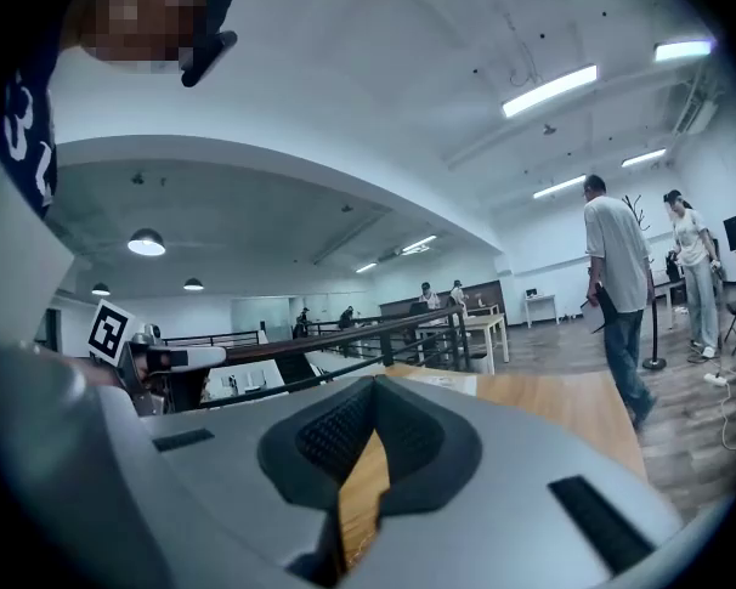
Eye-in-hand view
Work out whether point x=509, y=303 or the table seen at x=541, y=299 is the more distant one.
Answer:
Point x=509, y=303 is deeper.
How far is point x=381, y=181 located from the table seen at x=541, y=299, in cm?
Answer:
Around 480.1 cm.
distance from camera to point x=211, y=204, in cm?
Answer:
Roughly 265.7 cm.
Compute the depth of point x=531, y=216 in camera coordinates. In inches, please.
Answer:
It's roughly 135.1 in from the lens.
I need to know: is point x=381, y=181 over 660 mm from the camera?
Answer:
yes
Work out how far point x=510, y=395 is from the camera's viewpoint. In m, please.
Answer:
It's 0.445 m away.
